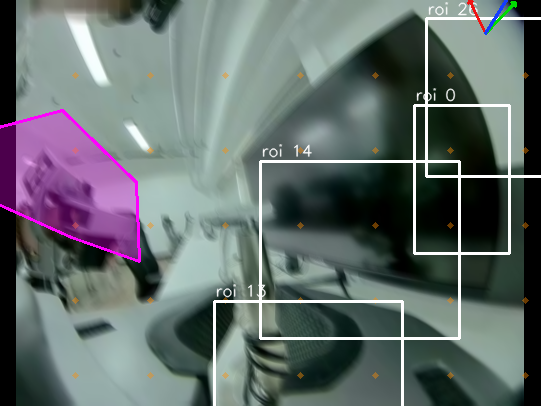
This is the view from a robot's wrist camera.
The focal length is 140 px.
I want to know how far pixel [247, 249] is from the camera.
Pixel [247, 249] sits about 4.0 in away.
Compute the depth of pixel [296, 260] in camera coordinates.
19.9 in or so.
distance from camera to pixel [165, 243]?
About 121.7 in.
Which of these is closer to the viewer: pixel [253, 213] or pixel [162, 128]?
Closer: pixel [253, 213]
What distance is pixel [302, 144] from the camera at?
The depth is 11.5 in.
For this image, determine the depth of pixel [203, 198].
Roughly 153.2 in.
